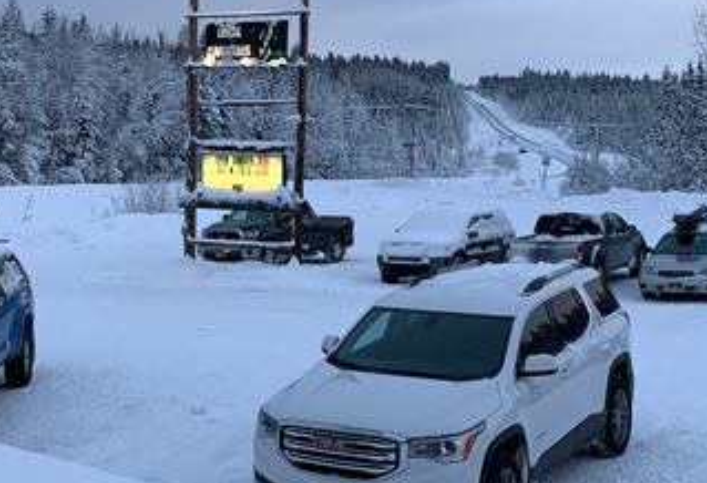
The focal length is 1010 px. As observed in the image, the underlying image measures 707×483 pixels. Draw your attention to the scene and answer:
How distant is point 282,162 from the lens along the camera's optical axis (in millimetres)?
26201

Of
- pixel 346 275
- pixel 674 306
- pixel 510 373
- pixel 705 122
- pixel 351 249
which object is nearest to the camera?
pixel 510 373

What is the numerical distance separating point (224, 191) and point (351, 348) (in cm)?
1809

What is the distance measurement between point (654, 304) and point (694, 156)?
51579 mm

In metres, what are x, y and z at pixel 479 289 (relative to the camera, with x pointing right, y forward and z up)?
(1.10, 9.01, -0.42)

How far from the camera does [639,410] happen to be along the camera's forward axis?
11.6 m

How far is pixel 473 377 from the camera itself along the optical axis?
7753mm

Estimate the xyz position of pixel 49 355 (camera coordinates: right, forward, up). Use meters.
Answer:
(-4.50, 14.67, -1.69)

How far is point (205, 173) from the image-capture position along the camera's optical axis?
2648 centimetres

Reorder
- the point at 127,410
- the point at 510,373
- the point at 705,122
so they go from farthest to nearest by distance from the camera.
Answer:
the point at 705,122
the point at 127,410
the point at 510,373

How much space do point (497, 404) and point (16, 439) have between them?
5.47 m

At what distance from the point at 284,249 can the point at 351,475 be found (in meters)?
19.3

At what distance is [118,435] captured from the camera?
34.2 feet

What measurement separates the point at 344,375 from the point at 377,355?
50 centimetres

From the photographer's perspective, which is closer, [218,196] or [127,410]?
[127,410]

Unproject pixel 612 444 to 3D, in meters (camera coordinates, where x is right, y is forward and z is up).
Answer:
(2.39, 9.66, -1.88)

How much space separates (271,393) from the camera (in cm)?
1220

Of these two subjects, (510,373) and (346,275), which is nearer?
(510,373)

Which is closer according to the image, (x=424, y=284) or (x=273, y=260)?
(x=424, y=284)

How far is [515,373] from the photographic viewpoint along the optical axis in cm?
784

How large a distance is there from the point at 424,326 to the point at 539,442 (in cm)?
135

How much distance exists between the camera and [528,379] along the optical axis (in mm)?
7952

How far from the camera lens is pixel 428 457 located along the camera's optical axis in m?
6.85
